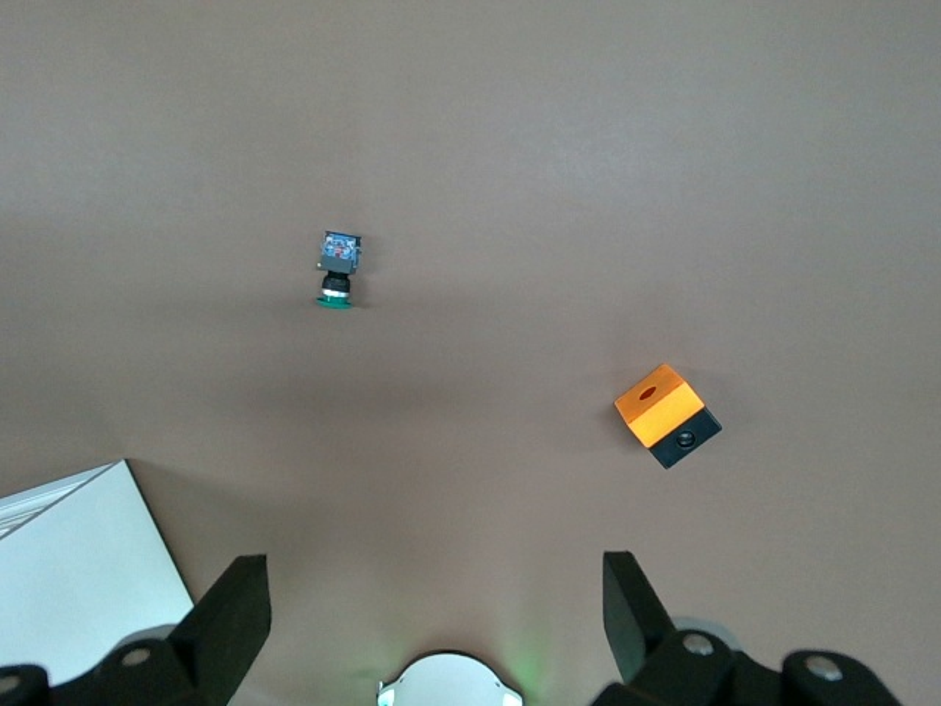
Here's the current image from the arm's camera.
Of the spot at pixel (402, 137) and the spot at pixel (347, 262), the spot at pixel (347, 262) is higher.
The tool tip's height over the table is forty-seven centimetres.
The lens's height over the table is sixty-one centimetres.
